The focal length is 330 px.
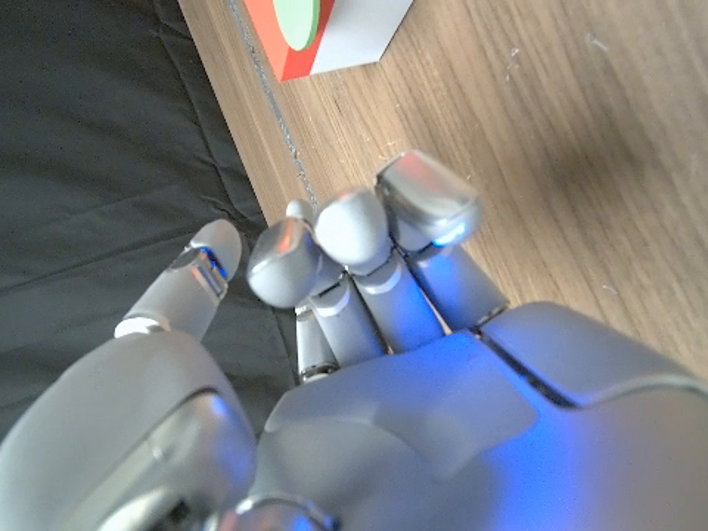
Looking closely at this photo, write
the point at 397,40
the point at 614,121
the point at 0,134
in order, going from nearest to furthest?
the point at 614,121 < the point at 397,40 < the point at 0,134

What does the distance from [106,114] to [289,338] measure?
0.562 m

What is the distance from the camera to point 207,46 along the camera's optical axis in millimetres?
608

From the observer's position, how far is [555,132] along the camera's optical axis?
167 mm

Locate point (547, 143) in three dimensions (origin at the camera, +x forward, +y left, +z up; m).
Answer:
(0.171, -0.093, 0.054)

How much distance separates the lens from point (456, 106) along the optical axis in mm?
207

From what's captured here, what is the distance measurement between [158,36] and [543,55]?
2.659 ft

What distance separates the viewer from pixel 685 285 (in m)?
0.147

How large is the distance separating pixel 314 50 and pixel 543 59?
123 millimetres

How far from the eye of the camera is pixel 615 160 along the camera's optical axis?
0.152m

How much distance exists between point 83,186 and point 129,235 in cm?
11.8

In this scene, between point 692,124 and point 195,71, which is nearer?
point 692,124

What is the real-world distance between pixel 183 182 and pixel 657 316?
72.4cm

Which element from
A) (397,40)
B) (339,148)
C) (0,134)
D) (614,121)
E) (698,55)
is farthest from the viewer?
(0,134)

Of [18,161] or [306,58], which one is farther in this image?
[18,161]

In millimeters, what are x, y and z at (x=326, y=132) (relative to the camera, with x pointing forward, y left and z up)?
(344, 30, 128)

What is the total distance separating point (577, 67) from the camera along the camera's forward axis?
5.99 inches

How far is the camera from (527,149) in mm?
180

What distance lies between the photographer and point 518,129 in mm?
181

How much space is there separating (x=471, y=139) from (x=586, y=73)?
0.203 feet

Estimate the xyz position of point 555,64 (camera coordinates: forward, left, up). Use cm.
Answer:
(15.8, -8.9, 8.2)

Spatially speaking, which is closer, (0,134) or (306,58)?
(306,58)

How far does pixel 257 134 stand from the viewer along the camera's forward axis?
1.744 feet
